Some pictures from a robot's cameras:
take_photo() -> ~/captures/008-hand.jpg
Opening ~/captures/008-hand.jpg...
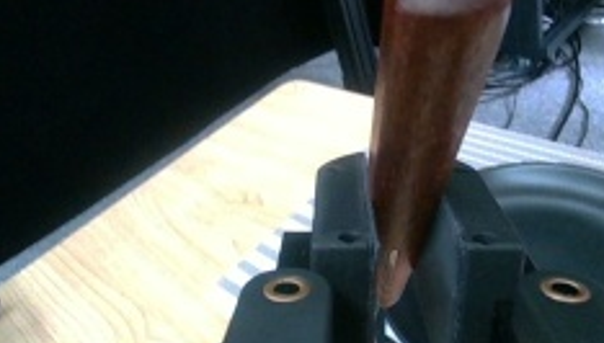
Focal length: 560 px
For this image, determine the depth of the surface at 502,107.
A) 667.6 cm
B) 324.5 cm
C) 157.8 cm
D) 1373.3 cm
C
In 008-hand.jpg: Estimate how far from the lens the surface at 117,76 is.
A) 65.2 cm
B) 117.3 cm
B
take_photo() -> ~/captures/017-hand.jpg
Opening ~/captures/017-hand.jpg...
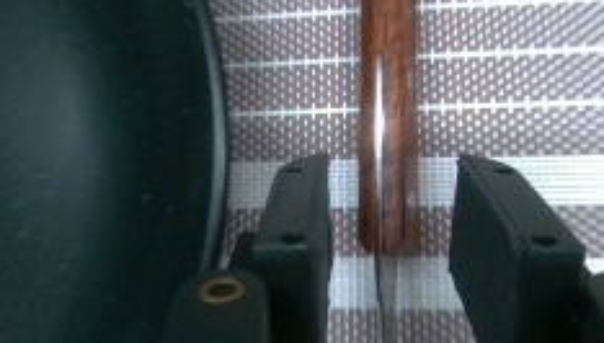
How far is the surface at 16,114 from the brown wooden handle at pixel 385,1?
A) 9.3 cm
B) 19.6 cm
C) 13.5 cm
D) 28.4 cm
A
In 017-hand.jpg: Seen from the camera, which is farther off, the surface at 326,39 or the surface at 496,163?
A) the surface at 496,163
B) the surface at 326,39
B
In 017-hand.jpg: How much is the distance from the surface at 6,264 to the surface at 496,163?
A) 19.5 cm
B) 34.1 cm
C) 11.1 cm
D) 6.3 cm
C
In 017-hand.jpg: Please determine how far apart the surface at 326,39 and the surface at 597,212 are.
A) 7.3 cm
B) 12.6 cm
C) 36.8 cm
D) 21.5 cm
A
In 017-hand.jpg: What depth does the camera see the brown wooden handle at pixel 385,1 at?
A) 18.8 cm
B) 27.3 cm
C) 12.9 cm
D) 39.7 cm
C
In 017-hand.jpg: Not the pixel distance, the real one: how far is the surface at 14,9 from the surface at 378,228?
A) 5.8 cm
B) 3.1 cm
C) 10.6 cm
C
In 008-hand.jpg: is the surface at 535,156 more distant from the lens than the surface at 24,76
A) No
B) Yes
A
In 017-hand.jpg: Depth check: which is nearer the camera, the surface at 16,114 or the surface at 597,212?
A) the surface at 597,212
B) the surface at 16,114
A
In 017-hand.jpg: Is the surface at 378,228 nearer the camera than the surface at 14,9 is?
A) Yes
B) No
A
